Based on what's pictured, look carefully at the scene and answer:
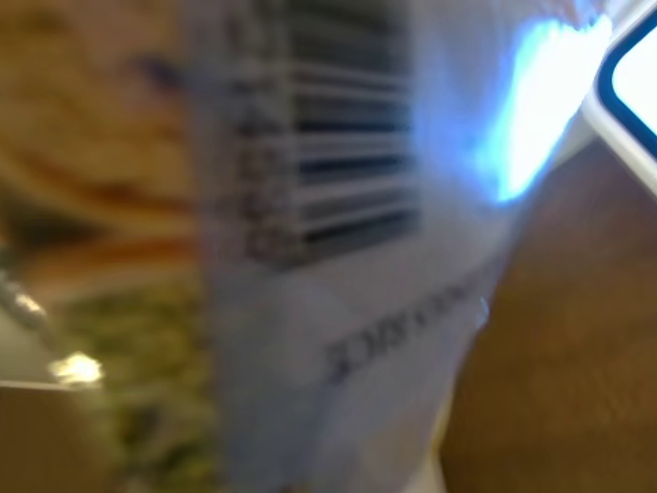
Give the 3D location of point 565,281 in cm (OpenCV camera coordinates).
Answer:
(13.6, 2.0, 26.3)

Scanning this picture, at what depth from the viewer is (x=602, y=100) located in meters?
0.174

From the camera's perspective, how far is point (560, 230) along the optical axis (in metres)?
0.273

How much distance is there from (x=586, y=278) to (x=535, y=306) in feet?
0.113

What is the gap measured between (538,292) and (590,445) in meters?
0.086

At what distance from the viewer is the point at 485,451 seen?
0.933 ft

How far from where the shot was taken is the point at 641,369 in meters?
0.219

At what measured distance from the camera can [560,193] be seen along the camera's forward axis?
278 millimetres

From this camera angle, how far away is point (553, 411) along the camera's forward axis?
252mm

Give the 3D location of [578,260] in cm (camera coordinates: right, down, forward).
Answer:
(14.1, 0.8, 25.9)

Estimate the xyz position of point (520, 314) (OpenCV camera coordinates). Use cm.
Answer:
(11.9, 4.2, 28.4)

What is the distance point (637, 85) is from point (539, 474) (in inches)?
7.98

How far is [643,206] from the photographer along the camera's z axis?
0.234 meters

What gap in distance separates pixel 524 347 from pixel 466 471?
0.092 meters

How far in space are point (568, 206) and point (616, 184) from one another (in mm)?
28

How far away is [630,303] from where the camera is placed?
0.754 ft

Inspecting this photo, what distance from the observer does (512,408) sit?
27.4 cm
